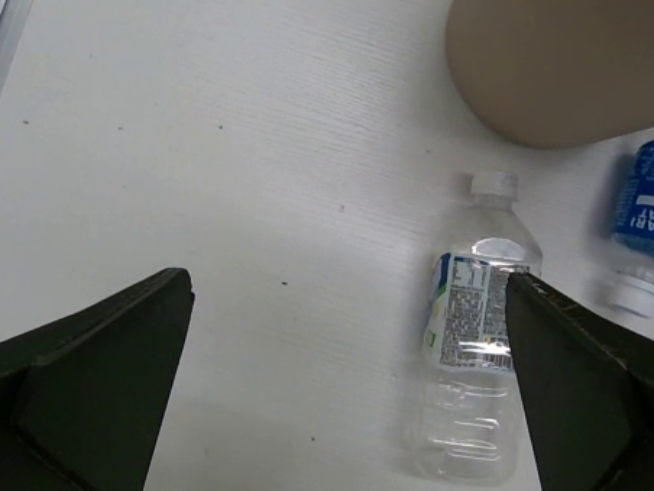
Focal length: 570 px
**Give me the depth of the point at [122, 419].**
115mm.

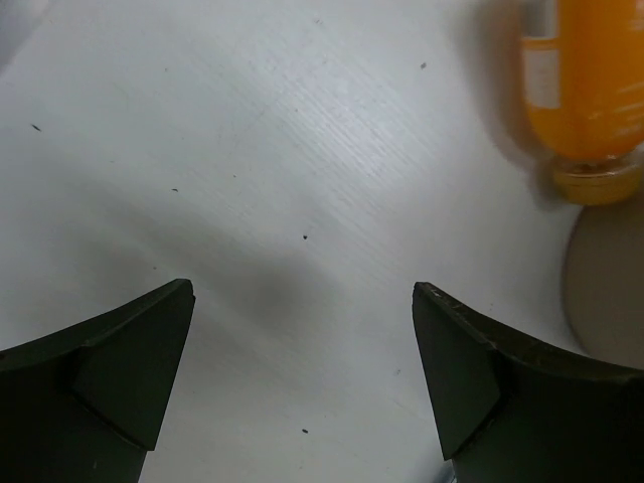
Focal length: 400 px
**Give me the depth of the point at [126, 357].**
99mm.

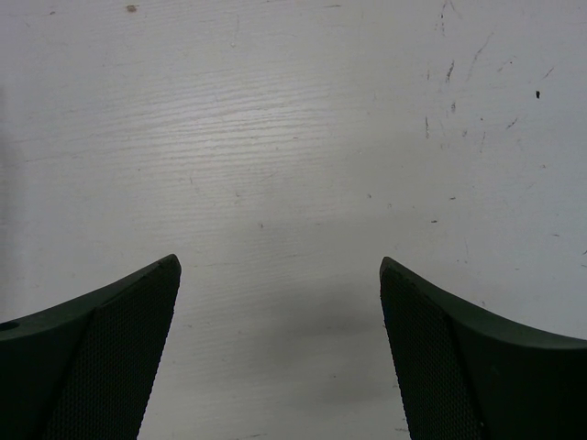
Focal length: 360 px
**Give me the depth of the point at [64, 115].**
255mm.

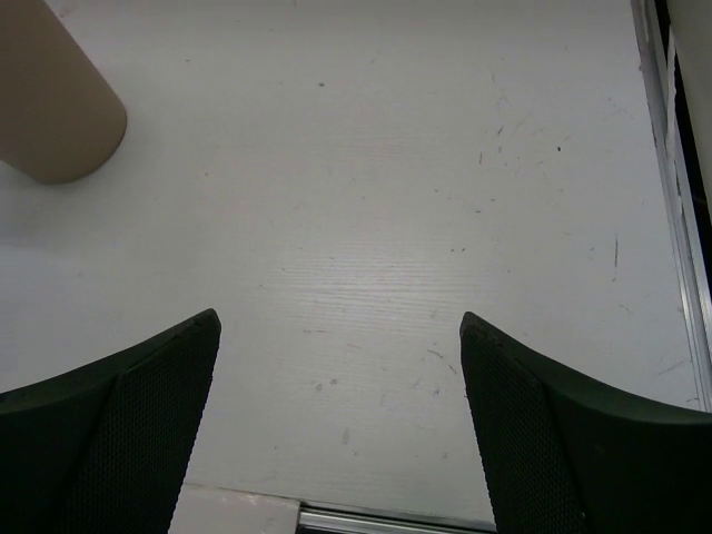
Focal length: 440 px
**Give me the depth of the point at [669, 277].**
419mm.

